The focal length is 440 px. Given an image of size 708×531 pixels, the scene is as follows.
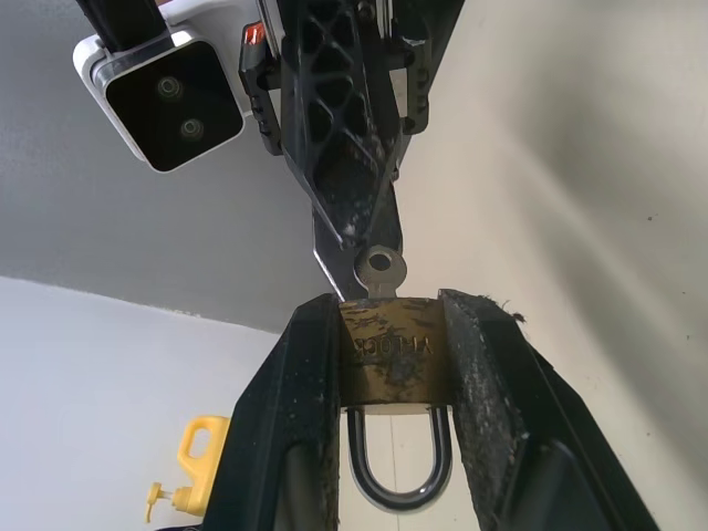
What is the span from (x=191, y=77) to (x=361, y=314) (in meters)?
0.10

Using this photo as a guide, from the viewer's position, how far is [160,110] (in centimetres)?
14.4

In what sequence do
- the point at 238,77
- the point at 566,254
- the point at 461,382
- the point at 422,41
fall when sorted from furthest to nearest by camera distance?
the point at 566,254
the point at 238,77
the point at 422,41
the point at 461,382

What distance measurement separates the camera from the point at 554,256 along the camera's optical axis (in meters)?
0.23

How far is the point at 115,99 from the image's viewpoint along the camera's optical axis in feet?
0.46

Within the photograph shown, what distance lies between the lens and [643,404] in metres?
0.16

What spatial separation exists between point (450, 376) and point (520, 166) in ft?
0.77

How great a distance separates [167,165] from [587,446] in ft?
0.52

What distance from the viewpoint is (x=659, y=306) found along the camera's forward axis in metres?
0.16

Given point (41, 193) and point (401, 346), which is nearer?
point (401, 346)

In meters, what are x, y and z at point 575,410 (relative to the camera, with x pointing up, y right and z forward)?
(-0.021, 0.033, 0.064)

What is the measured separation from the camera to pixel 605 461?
0.06 meters

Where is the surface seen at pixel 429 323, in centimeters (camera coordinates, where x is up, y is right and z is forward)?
(-1.2, 1.6, 9.3)

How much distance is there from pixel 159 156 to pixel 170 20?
0.148 feet

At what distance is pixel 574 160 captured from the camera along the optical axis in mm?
232

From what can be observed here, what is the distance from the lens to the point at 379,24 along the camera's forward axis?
109 mm

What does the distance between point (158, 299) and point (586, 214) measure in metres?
0.78

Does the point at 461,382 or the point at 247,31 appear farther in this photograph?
the point at 247,31

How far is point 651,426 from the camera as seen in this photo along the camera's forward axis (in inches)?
6.04

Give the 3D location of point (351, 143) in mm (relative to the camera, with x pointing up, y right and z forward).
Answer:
(27, -1, 94)

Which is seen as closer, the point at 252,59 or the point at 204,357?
the point at 252,59

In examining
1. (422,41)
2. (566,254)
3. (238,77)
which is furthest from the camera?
(566,254)

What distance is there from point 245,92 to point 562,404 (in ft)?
0.43
